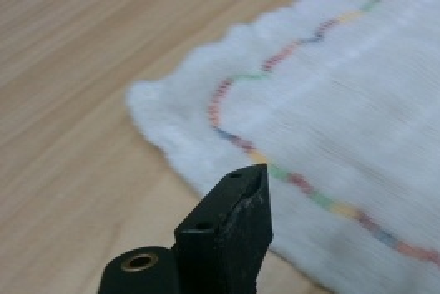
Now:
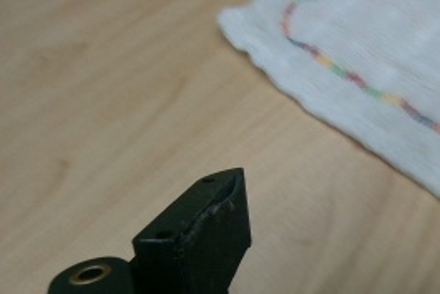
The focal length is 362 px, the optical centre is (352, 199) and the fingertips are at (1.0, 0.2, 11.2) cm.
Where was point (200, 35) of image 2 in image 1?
[102, 124]
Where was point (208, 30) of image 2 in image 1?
[115, 121]
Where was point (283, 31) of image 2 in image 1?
[211, 120]
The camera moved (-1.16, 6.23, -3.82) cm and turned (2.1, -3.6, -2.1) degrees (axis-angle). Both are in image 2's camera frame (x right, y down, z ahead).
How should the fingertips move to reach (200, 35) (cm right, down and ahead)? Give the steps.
In image 1: (102, 124)
Lens distortion: small
Without the rotation = (102, 124) rotated by (-2.1, 3.6, 2.1) degrees = (138, 132)
Shift in y = 132 - 35 = 97 px
Pixels from centre = 132 - 199 = -67 px
Depth = (focal length * move down - pixels from centre * move ahead) / shift = (362 * 6.23 - (-67) * (-3.82)) / 97 = (2255.26 - 255.94) / 97 = 1999.32 / 97 = 20.6 cm
Right of the camera: about -8.8 cm
Down from the camera: about -9.4 cm
From the fingertips = (right, down, depth) - fingertips = (-8.8, -9.4, 20.6) - (1.0, 0.2, 11.2) = (-9.8, -9.6, 9.4) cm
Between the fingers? no
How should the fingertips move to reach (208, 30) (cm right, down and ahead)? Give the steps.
In image 1: (115, 121)
Lens distortion: small
Without the rotation = (115, 121) rotated by (-2.1, 3.6, 2.1) degrees = (150, 130)
Shift in y = 130 - 30 = 100 px
Pixels from centre = 130 - 199 = -69 px
Depth = (focal length * move down - pixels from centre * move ahead) / shift = (362 * 6.23 - (-69) * (-3.82)) / 100 = (2255.26 - 263.58) / 100 = 1991.68 / 100 = 19.9 cm
Right of the camera = (x - centre x) * depth / focal length = (208 - 352) * 19.9 / 362 = -7.9 cm
Down from the camera = (y - centre y) * depth / focal length = (30 - 199) * 19.9 / 362 = -9.3 cm
From the fingertips = (right, down, depth) - fingertips = (-7.9, -9.3, 19.9) - (1.0, 0.2, 11.2) = (-8.9, -9.5, 8.7) cm
Between the fingers? no
